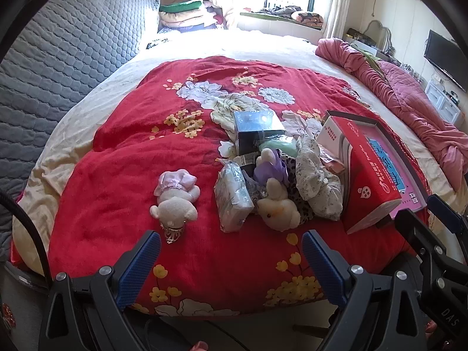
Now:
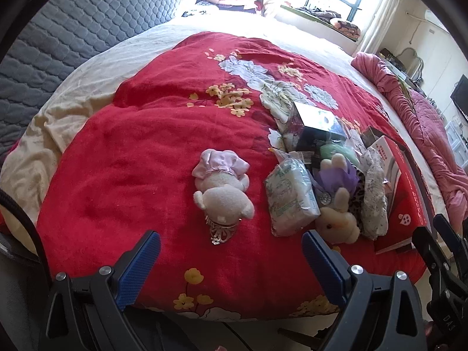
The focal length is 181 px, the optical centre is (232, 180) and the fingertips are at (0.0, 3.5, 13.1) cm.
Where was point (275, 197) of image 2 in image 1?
[219, 199]
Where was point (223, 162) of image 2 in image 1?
[173, 180]
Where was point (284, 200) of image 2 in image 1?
[223, 200]
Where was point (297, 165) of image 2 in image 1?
[231, 168]
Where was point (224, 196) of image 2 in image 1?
[169, 205]
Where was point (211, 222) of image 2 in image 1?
[165, 227]
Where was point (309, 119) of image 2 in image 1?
[244, 124]
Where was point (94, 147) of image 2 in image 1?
[83, 187]
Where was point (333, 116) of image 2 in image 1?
[273, 114]
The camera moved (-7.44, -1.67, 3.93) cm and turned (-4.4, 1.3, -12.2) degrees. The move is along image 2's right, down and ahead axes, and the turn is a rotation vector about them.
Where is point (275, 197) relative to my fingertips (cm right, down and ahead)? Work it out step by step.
Same point in image 1: (219, 199)
Lens distortion: small
With the camera's turn undone = (219, 199) rotated by (4.4, -1.3, 12.2) degrees = (213, 182)
Parallax in x = 213 - 275 = -62 px
Pixels from centre = 213 - 232 = -19 px
Depth = (focal length * move right - pixels from centre * move ahead) / parallax = (181 * (-7.44) - (-19) * 3.93) / (-62) = (-1346.64 - (-74.67)) / (-62) = -1271.97 / (-62) = 20.5 cm
Right of the camera = (x - centre x) * depth / focal length = (275 - 232) * 20.5 / 181 = 4.9 cm
Down from the camera = (y - centre y) * depth / focal length = (197 - 180) * 20.5 / 181 = 1.9 cm
Offset = (right, down, depth) - fingertips = (4.9, 1.9, 20.5) - (0.0, 3.5, 13.1) = (4.9, -1.6, 7.4) cm
Would the fingertips close on that exact spot? no
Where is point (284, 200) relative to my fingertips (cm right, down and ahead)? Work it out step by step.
Same point in image 1: (223, 200)
Lens distortion: small
With the camera's turn undone = (223, 200) rotated by (4.4, -1.3, 12.2) degrees = (216, 183)
Parallax in x = 216 - 284 = -68 px
Pixels from centre = 216 - 232 = -16 px
Depth = (focal length * move right - pixels from centre * move ahead) / parallax = (181 * (-7.44) - (-16) * 3.93) / (-68) = (-1346.64 - (-62.88)) / (-68) = -1283.76 / (-68) = 18.9 cm
Right of the camera ~ 5.6 cm
Down from the camera ~ 2.2 cm
Offset = (right, down, depth) - fingertips = (5.6, 2.2, 18.9) - (0.0, 3.5, 13.1) = (5.6, -1.3, 5.8) cm
Would the fingertips close on that exact spot? no
